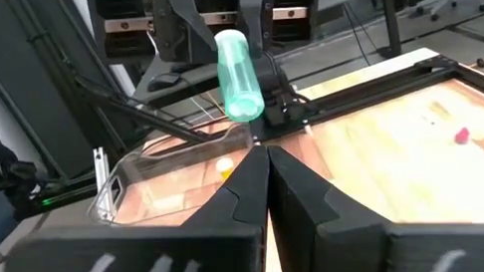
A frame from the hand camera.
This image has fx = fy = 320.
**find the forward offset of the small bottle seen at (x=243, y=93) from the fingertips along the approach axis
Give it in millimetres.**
The small bottle seen at (x=243, y=93): 44 millimetres.

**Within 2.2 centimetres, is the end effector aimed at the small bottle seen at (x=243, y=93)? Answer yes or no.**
yes

